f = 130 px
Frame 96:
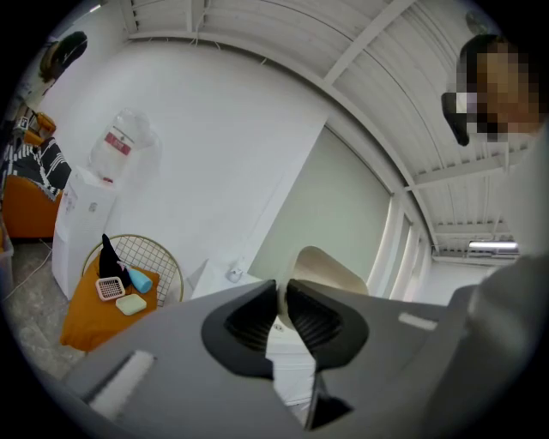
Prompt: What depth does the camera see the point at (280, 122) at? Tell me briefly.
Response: Approximately 90.4cm.

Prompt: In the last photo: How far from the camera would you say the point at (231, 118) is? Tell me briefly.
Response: Approximately 78.1cm.

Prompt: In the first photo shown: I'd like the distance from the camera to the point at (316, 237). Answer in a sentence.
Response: I'd say 111.2cm.

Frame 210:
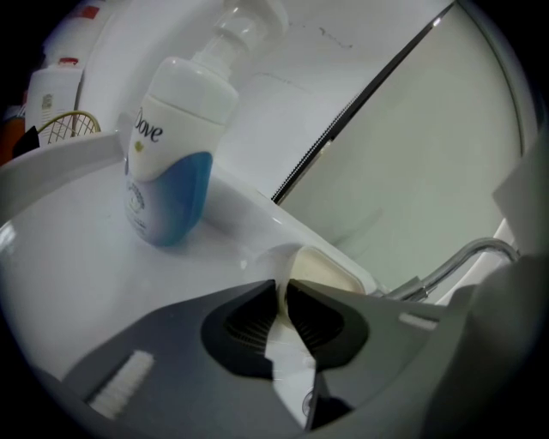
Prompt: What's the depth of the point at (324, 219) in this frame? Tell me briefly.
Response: Around 31.8cm.

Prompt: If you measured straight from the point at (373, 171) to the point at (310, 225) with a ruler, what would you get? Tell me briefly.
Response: Roughly 20.3cm in a straight line.

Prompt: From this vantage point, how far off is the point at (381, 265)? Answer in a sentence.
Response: The camera is 36.2cm from the point at (381, 265).

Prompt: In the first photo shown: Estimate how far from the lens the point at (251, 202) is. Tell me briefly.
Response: Close to 80.2cm.

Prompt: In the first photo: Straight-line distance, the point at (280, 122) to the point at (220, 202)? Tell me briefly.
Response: Around 79.2cm, point to point.

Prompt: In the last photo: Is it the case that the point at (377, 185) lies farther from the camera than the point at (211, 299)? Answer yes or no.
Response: yes

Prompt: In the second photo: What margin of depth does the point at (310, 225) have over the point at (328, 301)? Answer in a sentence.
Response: I'd say 26.6cm.

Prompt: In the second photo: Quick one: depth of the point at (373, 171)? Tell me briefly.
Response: Approximately 24.8cm.

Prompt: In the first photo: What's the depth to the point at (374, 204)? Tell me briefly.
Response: Roughly 143.8cm.

